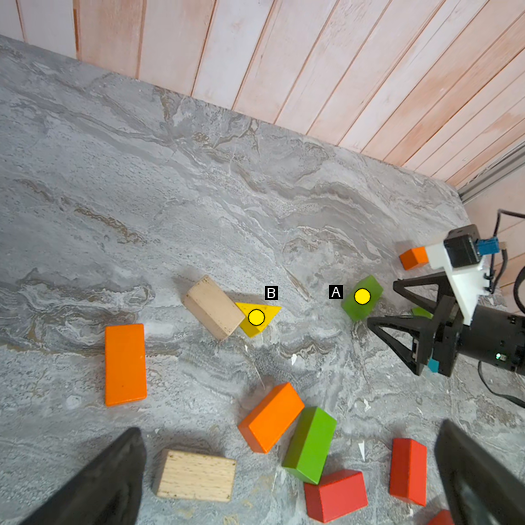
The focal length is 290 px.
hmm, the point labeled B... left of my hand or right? left
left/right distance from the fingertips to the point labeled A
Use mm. right: 100
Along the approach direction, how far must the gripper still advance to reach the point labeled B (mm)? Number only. 197
